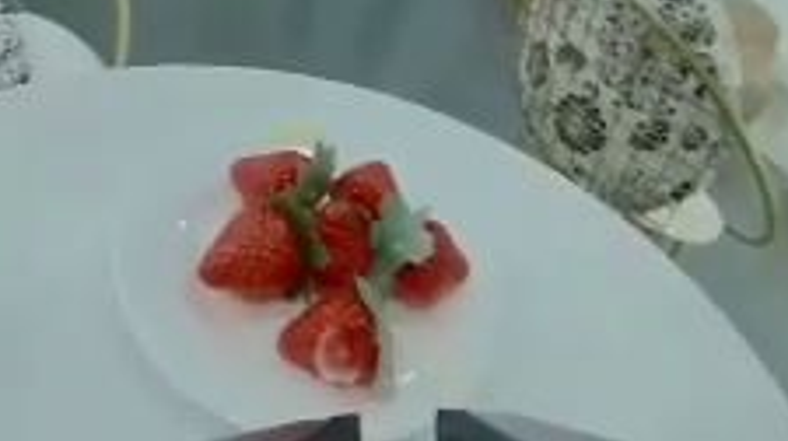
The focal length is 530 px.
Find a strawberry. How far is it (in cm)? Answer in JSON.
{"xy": [330, 341], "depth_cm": 16.8}
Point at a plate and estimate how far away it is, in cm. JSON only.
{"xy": [197, 334], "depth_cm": 16.4}
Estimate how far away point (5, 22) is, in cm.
48.4
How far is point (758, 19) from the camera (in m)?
2.172
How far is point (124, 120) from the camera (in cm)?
23.2
